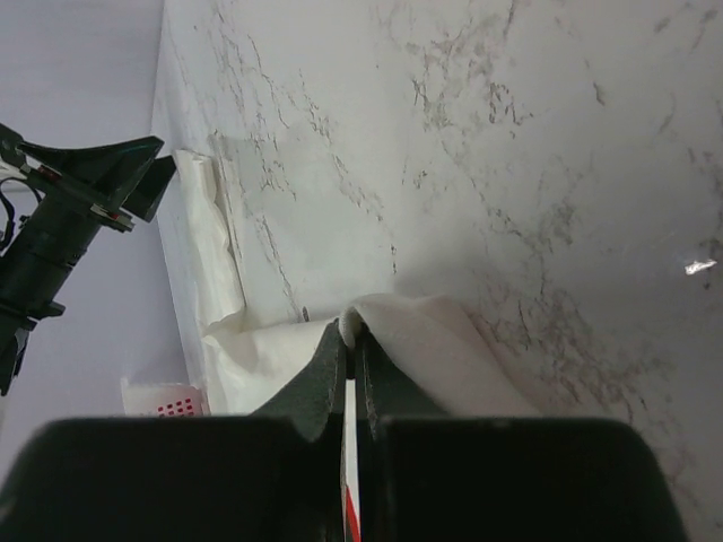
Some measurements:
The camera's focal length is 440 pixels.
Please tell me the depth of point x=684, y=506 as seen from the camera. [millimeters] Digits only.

78

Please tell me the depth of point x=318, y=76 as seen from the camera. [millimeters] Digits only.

173

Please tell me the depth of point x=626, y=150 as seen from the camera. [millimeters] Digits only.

77

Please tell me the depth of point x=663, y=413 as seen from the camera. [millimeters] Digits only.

79

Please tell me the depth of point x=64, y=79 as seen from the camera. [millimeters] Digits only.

524

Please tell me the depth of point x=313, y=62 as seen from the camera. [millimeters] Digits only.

175

